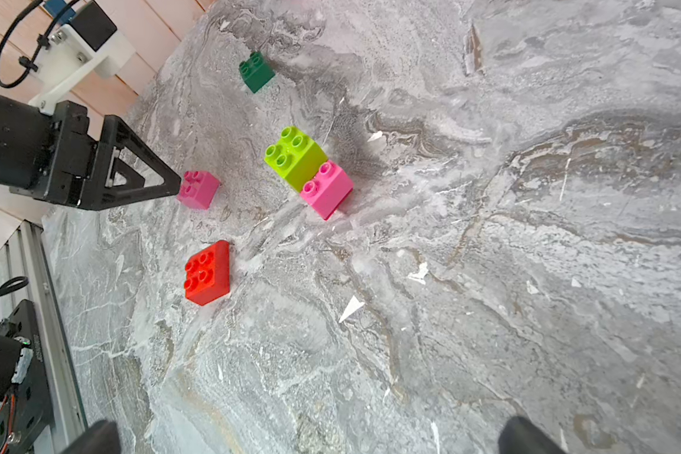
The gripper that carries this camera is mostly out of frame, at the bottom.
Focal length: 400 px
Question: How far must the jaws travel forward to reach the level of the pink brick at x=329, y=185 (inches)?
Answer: approx. 7.6 inches

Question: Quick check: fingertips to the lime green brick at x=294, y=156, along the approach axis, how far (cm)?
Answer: approx. 20.1 centimetres

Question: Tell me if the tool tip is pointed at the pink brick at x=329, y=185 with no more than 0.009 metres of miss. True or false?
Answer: false

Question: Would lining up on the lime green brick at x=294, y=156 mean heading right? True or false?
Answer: false

